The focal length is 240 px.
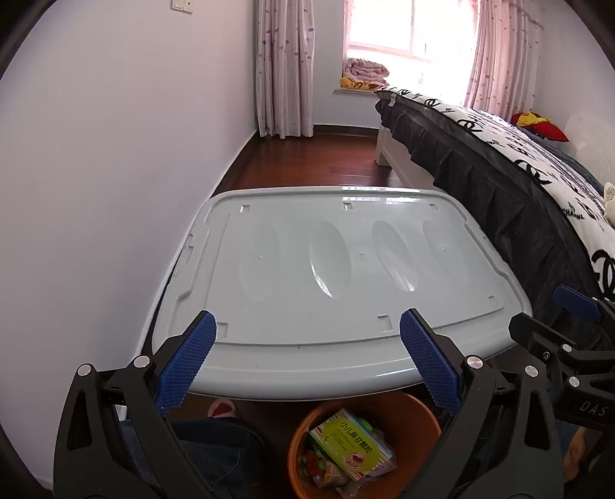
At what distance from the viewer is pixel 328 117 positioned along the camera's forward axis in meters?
1.784

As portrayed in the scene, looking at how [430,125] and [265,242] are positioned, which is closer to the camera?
[265,242]

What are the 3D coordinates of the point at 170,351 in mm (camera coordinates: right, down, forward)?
(-53, 40, 74)

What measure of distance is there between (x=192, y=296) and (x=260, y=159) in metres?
1.399

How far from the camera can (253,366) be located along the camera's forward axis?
0.776 ft

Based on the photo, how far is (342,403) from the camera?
0.319 meters

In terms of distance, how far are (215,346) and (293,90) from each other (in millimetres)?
1826

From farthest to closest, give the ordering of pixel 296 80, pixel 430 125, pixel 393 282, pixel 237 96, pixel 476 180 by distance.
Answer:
pixel 296 80 → pixel 237 96 → pixel 430 125 → pixel 476 180 → pixel 393 282

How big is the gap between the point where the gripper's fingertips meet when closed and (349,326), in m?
0.168

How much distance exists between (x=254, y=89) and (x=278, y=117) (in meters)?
0.313

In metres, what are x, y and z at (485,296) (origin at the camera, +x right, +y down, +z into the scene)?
(0.290, 0.078, 0.299)

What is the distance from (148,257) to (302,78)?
1614mm

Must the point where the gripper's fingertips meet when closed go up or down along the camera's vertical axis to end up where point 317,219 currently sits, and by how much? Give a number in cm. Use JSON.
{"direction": "up", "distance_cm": 8.9}

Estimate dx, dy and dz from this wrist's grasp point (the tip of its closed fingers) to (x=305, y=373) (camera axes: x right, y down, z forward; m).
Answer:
(-0.001, 0.101, 0.102)

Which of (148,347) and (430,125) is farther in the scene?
(430,125)

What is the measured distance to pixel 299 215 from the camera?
1.449ft

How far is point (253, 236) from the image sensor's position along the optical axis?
39.8 cm

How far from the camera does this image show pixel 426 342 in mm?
79

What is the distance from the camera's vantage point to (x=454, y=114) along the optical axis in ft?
1.800

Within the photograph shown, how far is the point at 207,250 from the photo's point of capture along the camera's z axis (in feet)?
1.211

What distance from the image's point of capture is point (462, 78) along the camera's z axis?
1391mm

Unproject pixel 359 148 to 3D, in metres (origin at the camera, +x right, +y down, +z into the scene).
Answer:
(0.404, -0.772, 1.668)

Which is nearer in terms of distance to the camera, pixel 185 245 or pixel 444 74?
pixel 185 245

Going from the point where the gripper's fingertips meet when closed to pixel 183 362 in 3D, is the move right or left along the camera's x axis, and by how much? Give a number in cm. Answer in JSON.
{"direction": "left", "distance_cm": 4.8}

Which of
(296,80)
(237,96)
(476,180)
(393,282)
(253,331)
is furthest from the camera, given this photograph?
(296,80)

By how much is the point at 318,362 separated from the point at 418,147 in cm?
79.6

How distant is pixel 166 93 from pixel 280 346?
31.08 inches
